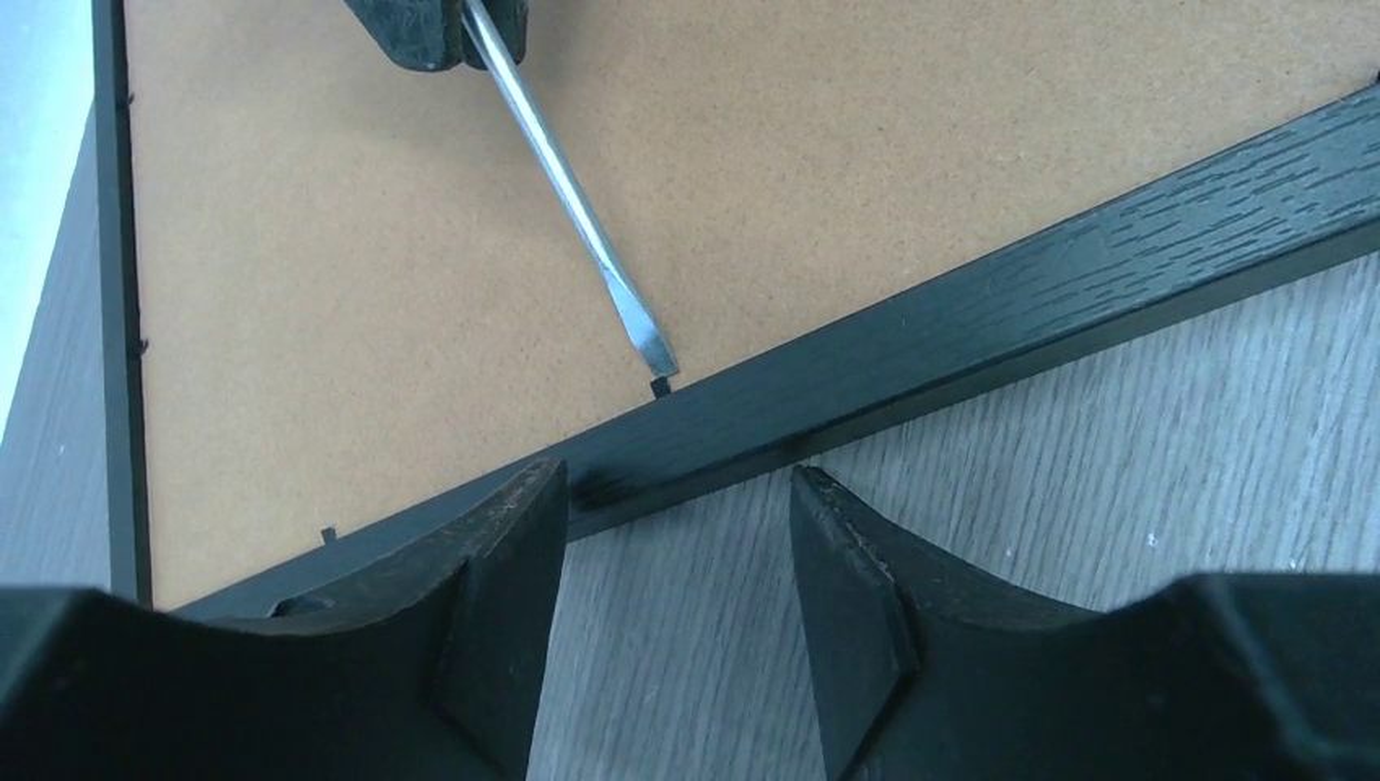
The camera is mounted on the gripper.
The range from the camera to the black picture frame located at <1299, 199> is 0.102 m.
